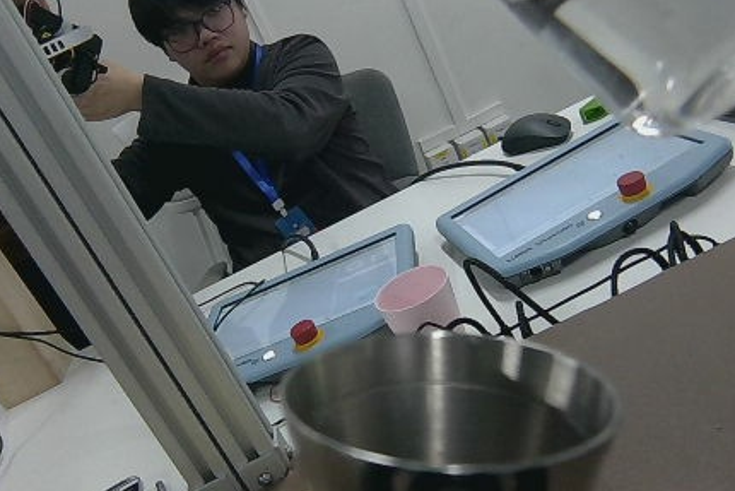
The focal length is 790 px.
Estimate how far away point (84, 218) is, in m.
0.460
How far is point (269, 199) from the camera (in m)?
1.451
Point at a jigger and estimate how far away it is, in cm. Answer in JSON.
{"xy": [450, 449], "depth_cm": 17.9}
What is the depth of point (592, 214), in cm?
82.7
